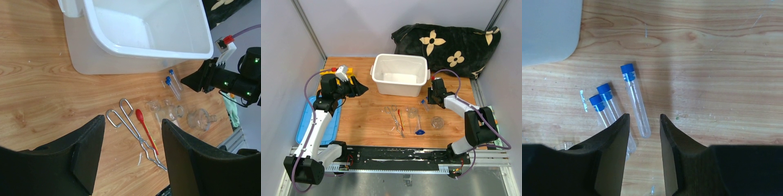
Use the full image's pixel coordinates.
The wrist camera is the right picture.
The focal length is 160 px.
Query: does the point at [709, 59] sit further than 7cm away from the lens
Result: yep
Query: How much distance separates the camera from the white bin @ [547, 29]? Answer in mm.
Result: approx. 108mm
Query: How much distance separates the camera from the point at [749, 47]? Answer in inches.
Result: approx. 6.4in
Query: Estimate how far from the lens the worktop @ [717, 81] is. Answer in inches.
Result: approx. 6.8in
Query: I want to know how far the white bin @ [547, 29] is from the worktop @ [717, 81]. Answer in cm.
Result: approx. 16.0cm
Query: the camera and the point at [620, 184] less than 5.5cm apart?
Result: nope
